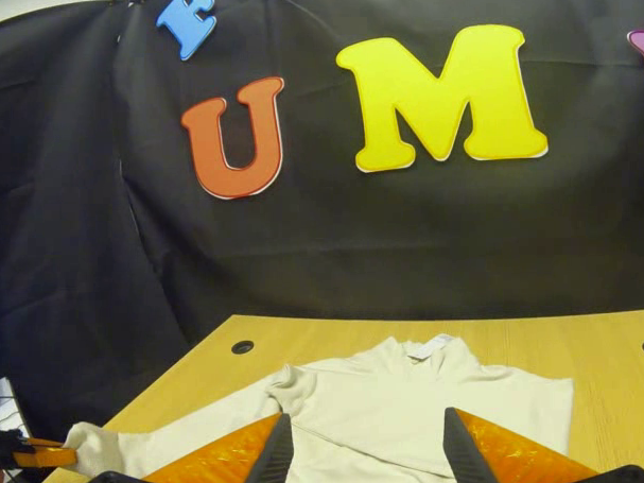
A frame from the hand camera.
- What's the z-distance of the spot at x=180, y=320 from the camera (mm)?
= 1061
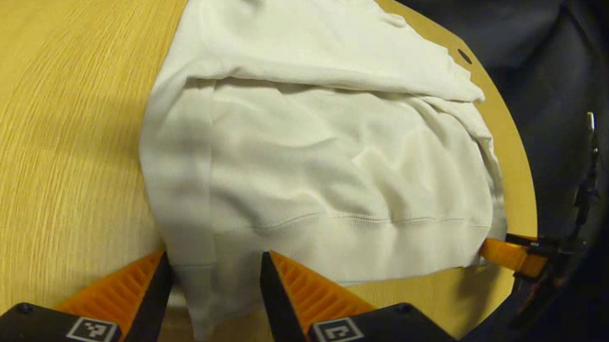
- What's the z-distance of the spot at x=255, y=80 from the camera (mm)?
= 203
